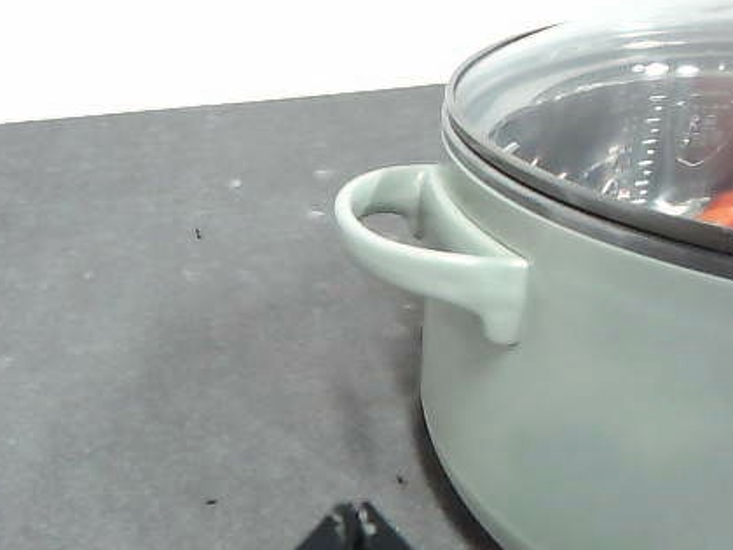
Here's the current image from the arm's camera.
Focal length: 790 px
Prompt: If the camera moved only as far as the steamer @ (655, 458) is away, would it still fall short of the lid @ (691, 107)?
A. yes B. no
Response: A

Prompt: Someone sharing the camera's viewpoint is told to glance toward the steamer @ (655, 458). With 12 o'clock straight ahead, should they glance nearer 9 o'clock or 3 o'clock?
A. 9 o'clock B. 3 o'clock
Response: B

Prompt: In a Cartesian frame with y pointing up over the image, would subtracting the y of the steamer @ (655, 458) from the y of the lid @ (691, 107) give a positive or negative number?
A. positive B. negative
Response: A

Prompt: If a depth map placed the lid @ (691, 107) at the distance where the steamer @ (655, 458) really is, would the mapped distance for the lid @ (691, 107) be too high or too low?
A. too high B. too low
Response: B

